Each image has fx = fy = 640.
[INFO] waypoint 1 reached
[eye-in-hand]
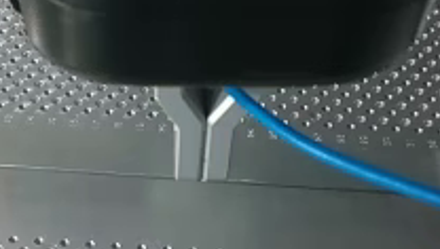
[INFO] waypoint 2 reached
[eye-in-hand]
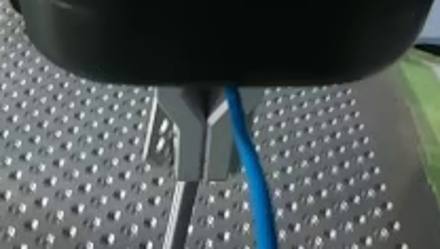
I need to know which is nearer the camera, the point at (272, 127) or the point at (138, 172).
The point at (138, 172), it seems.

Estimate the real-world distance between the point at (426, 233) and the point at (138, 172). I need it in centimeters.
Roughly 17.1 centimeters.

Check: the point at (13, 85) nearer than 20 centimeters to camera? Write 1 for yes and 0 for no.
0

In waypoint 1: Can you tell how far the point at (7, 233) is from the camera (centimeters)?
That's 48.7 centimeters.

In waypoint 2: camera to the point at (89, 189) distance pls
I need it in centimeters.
The point at (89, 189) sits about 35.7 centimeters away.

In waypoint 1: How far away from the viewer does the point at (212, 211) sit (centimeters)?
52.0 centimeters or so.

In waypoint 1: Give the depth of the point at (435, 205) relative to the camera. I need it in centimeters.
Around 54.8 centimeters.

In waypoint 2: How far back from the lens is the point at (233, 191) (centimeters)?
38.2 centimeters, roughly.

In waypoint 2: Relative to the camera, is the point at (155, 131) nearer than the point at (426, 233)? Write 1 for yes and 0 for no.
1

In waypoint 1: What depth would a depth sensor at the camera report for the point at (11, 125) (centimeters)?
That's 55.9 centimeters.

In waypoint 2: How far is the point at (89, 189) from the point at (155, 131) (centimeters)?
About 16.9 centimeters apart.

